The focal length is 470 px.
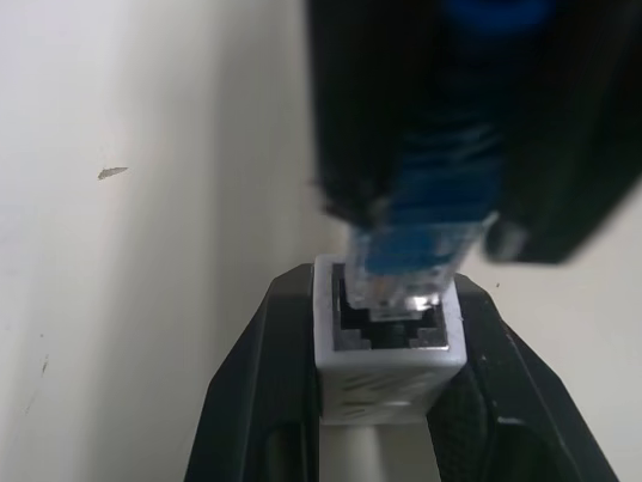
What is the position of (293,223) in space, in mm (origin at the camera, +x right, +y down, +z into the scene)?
(-7, -4, 112)

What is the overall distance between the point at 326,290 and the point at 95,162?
0.256 feet

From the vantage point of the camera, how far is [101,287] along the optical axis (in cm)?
10.4

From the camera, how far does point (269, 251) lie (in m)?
0.109

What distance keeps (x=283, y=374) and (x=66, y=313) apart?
0.063 metres

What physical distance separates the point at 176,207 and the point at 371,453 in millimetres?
70

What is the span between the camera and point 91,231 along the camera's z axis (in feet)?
0.361

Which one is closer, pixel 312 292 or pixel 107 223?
pixel 312 292

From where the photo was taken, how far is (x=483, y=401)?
0.060m

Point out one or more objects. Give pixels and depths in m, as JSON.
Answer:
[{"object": "white coupler", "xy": [387, 359], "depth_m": 0.065}]

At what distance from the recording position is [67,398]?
0.306 feet

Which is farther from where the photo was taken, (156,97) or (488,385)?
(156,97)

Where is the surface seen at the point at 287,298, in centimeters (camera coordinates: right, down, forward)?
(-0.5, 0.9, 7.6)

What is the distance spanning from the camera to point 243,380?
0.207ft

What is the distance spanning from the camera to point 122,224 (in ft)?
0.365

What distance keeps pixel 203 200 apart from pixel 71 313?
38 mm

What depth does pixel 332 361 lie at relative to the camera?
65mm

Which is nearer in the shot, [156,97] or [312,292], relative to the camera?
[312,292]
